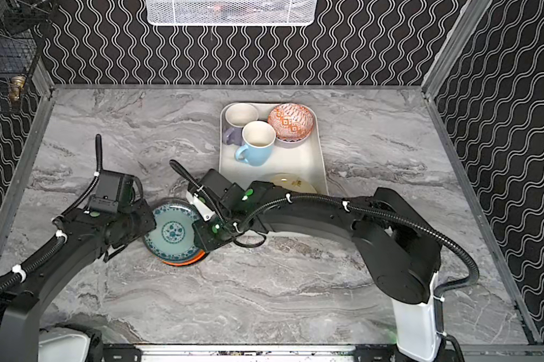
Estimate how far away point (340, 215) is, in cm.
54.3
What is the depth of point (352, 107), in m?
1.18
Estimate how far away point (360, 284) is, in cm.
86.2
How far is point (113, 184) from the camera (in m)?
0.71
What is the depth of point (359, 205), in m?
0.54
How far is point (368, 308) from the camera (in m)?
0.83
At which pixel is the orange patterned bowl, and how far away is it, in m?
(290, 121), 1.086 m
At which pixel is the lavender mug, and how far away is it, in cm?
(233, 136), 105.7 cm
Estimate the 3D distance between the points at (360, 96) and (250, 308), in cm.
70.2
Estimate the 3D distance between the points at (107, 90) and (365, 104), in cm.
77.4
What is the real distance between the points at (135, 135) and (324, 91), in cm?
58.1
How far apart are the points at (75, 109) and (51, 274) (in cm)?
74.0
